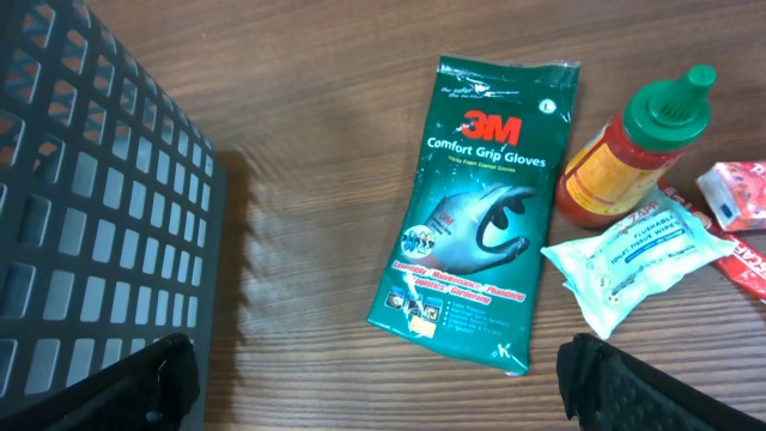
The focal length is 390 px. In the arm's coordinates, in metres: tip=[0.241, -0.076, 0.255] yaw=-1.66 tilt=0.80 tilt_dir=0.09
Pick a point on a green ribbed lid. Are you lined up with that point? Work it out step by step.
Green ribbed lid: at (666, 115)
Where the gripper would land if lowered vertically: (436, 351)
Gap right in the image ≈ 0.139 m
Gap up in the image ≈ 0.124 m
Image right, in the arm's axes = (cos(yaw), sin(yaw)) = (cos(-1.66), sin(-1.66)) = (-0.089, -0.996)
Image up, in the arm's axes = (-sin(yaw), cos(yaw)) = (0.996, -0.089)
Move = gap right × image right + gap up × image up = 0.139 × (-0.089, -0.996) + 0.124 × (0.996, -0.089) = (0.111, -0.149) m
Target = tip + move = (0.241, -0.076) + (0.111, -0.149) = (0.352, -0.225) m
Distance to move = √(0.111² + (-0.149)²) = 0.186 m
Lined up (within 0.02 m)? 0.186 ≥ 0.02, so no
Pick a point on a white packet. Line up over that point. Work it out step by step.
White packet: at (624, 265)
Where the gripper would land if lowered vertically: (436, 351)
Gap right in the image ≈ 0.152 m
Gap up in the image ≈ 0.065 m
Image right, in the arm's axes = (cos(yaw), sin(yaw)) = (cos(-1.66), sin(-1.66)) = (-0.089, -0.996)
Image up, in the arm's axes = (-sin(yaw), cos(yaw)) = (0.996, -0.089)
Move = gap right × image right + gap up × image up = 0.152 × (-0.089, -0.996) + 0.065 × (0.996, -0.089) = (0.051, -0.157) m
Target = tip + move = (0.241, -0.076) + (0.051, -0.157) = (0.292, -0.233) m
Distance to move = √(0.051² + (-0.157)²) = 0.165 m
Lined up to begin with (within 0.02 m)? 0.165 ≥ 0.02, so no
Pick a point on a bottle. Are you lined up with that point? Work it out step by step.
Bottle: at (637, 147)
Where the gripper would land if lowered vertically: (436, 351)
Gap right in the image ≈ 0.131 m
Gap up in the image ≈ 0.116 m
Image right, in the arm's axes = (cos(yaw), sin(yaw)) = (cos(-1.66), sin(-1.66)) = (-0.089, -0.996)
Image up, in the arm's axes = (-sin(yaw), cos(yaw)) = (0.996, -0.089)
Move = gap right × image right + gap up × image up = 0.131 × (-0.089, -0.996) + 0.116 × (0.996, -0.089) = (0.104, -0.141) m
Target = tip + move = (0.241, -0.076) + (0.104, -0.141) = (0.345, -0.217) m
Distance to move = √(0.104² + (-0.141)²) = 0.175 m
Lined up (within 0.02 m)? 0.175 ≥ 0.02, so no
